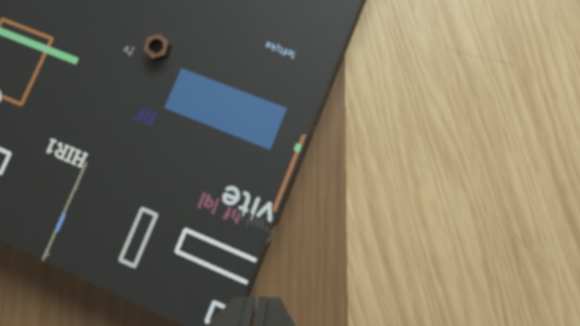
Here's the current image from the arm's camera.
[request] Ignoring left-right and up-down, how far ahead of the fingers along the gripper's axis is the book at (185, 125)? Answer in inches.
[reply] 3.1
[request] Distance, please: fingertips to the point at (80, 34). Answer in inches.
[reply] 5.9
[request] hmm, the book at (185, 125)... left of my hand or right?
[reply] left
